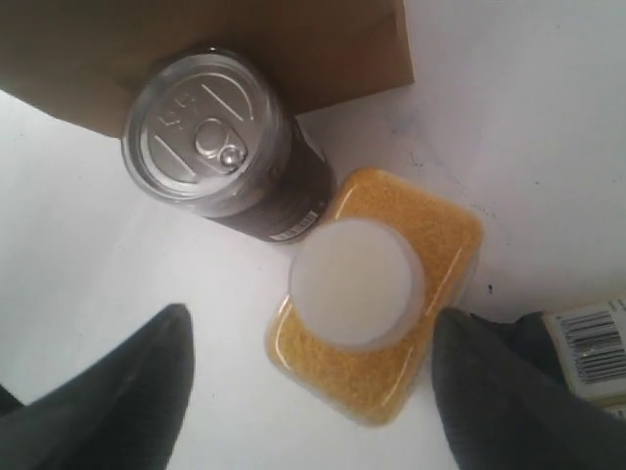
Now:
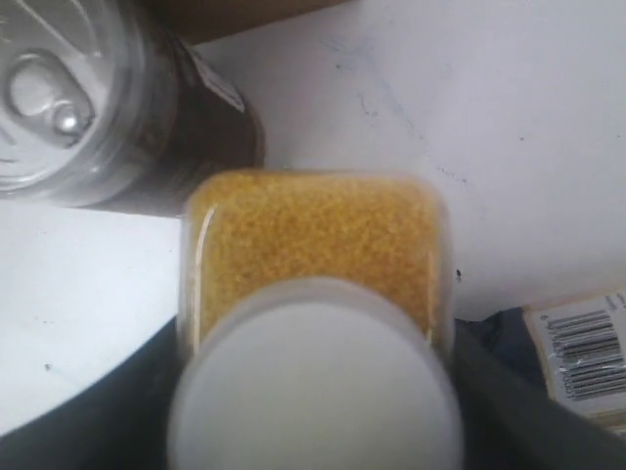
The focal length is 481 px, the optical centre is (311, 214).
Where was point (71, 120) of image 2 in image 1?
[233, 158]
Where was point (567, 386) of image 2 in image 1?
[579, 371]
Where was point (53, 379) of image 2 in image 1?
hidden
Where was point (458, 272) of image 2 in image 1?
[489, 286]
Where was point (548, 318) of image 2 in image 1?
[561, 318]
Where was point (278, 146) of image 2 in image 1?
hidden
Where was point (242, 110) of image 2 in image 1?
[323, 160]
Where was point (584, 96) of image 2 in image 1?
[586, 151]
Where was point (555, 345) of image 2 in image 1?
[567, 338]
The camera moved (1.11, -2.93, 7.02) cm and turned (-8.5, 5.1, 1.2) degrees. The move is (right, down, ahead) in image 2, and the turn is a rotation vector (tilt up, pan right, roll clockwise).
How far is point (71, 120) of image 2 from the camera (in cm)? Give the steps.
Match in image 1: (233, 158)
Lens distortion: small
Without the rotation = (233, 158) rotated by (8.5, -5.1, -1.2) degrees = (183, 84)
Disparity in x = 183 − 71 = 112 px
Pixels from centre = 183 − 311 = -128 px
Depth = (focal length × move right − pixels from centre × move ahead) / disparity = (481 × 1.11 − (-128) × 7.02) / 112 = (533.91 − (-898.56)) / 112 = 1432.47 / 112 = 12.8 cm
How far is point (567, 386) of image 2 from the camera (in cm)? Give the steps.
Match in image 1: (579, 371)
Lens distortion: small
Without the rotation = (579, 371) rotated by (8.5, -5.1, -1.2) degrees = (520, 285)
Disparity in y = 285 − 386 = -101 px
Pixels from centre = 285 − 214 = 71 px
Depth = (focal length × move down − pixels from centre × move ahead) / disparity = (481 × (-2.93) − 71 × 7.02) / (-101) = (-1409.33 − 498.42) / (-101) = -1907.75 / (-101) = 18.9 cm
